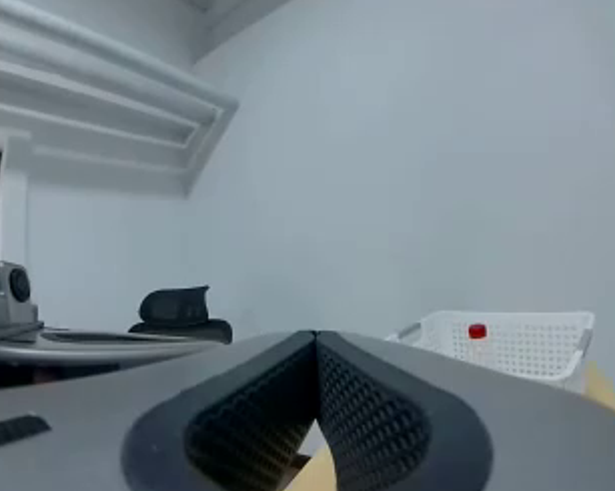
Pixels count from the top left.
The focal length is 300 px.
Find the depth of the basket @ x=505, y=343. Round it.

61 centimetres

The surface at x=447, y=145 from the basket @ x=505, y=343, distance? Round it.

76 centimetres

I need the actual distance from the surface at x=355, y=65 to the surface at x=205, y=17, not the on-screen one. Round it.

156 centimetres

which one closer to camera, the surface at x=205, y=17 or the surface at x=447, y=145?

the surface at x=447, y=145

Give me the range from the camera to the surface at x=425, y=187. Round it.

112 centimetres

